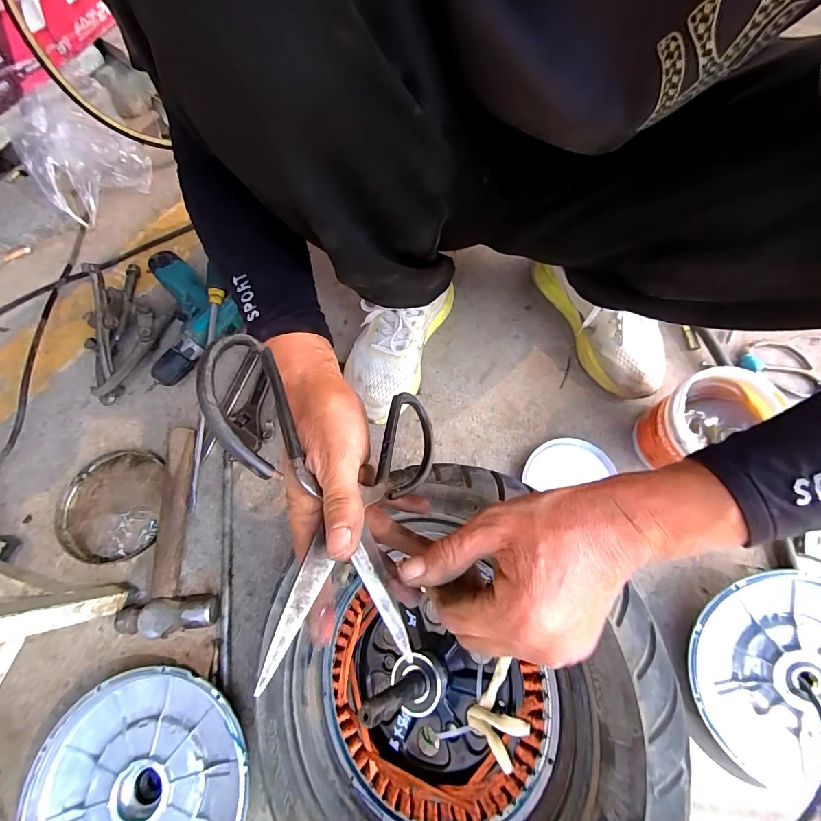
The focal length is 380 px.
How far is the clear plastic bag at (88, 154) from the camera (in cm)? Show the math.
Opposite edges: (18, 103), (147, 193)
Actual span ≈ 27.4 cm
Span in pixels = sqrt((147 - 18)^2 + (193 - 103)^2) = 157 px
Distance = focal length * actual span / span in pixels = 380 * 27.4 / 157 = 66.3 cm
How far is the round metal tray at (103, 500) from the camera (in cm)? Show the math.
Opposite edges: (113, 451), (112, 563)
Actual span ≈ 15.0 cm
Span in pixels = sqrt((113 - 112)^2 + (563 - 451)^2) = 112 px
Distance = focal length * actual span / span in pixels = 380 * 15.0 / 112 = 50.9 cm
